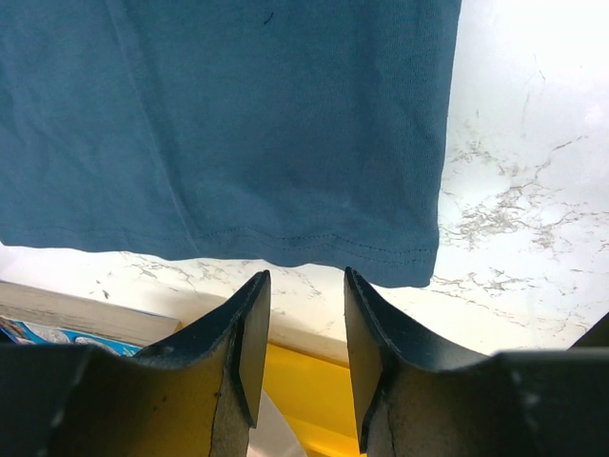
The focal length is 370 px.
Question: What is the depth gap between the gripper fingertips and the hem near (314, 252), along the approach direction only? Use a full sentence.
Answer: The gripper's remaining advance to be level with the hem near (314, 252) is 1.5 in.

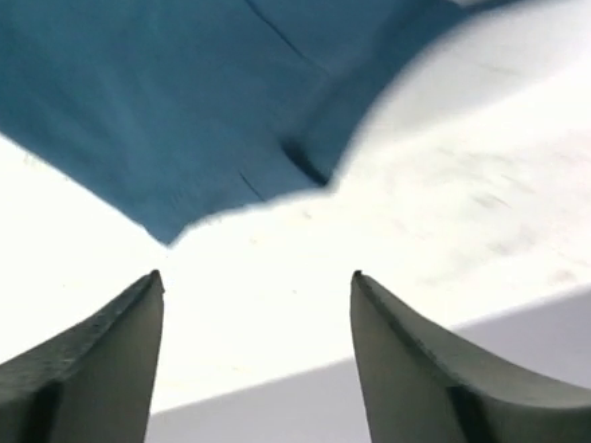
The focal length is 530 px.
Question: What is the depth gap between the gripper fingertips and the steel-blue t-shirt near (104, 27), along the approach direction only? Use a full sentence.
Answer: The gripper's remaining advance to be level with the steel-blue t-shirt near (104, 27) is 1.9 in.

